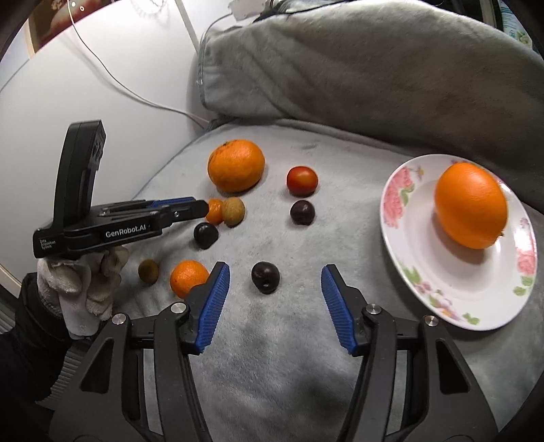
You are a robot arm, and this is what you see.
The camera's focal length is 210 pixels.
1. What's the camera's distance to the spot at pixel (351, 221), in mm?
186 mm
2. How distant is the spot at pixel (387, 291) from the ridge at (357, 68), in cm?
23.1 cm
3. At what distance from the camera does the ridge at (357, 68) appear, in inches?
7.2 in
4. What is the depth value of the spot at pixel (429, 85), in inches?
5.4 in
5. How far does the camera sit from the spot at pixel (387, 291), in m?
0.135 m
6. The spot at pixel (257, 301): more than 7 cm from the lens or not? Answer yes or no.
Yes
